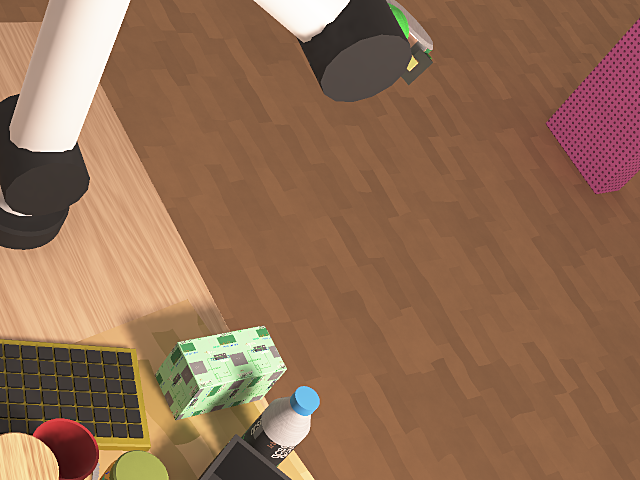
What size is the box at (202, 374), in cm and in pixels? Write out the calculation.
Real span ≈ 14.6 cm
Edge pixels: (159, 385), (280, 356)
Span in pixels = √((280 - 159)² + (385 - 356)²) = 124 px
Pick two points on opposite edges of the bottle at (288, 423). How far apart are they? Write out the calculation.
Real span ≈ 5.2 cm
Edge pixels: (269, 406), (304, 437)
Span in pixels = √((304 - 269)² + (437 - 406)²) = 47 px
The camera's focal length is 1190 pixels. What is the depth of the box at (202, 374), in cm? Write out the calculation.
Distance = focal length · real span / span in pixels = 1190 · 14.6 / 124 = 140.1 cm
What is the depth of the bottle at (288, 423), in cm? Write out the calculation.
Distance = focal length · real span / span in pixels = 1190 · 5.2 / 47 = 131.7 cm
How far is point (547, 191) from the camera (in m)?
3.57
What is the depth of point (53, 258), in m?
1.45
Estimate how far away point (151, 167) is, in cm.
284.5
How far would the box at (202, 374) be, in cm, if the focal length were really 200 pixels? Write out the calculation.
Distance = focal length · real span / span in pixels = 200 · 14.6 / 124 = 23.5 cm
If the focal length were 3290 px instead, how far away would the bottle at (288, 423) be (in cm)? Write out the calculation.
Distance = focal length · real span / span in pixels = 3290 · 5.2 / 47 = 364.0 cm
